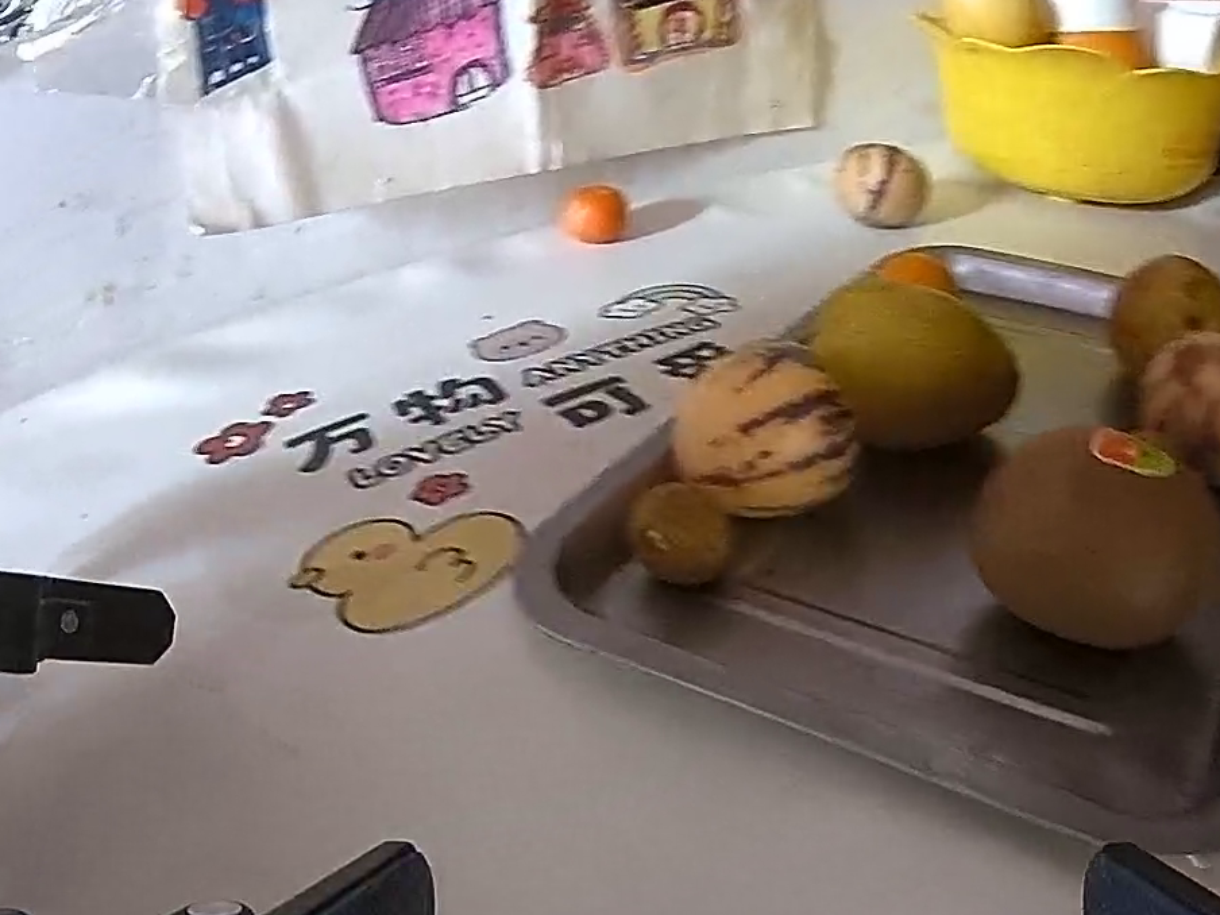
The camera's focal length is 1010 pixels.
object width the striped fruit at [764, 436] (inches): 1.9
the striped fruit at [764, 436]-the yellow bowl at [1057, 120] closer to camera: striped fruit
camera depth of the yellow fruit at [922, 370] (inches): 11.7
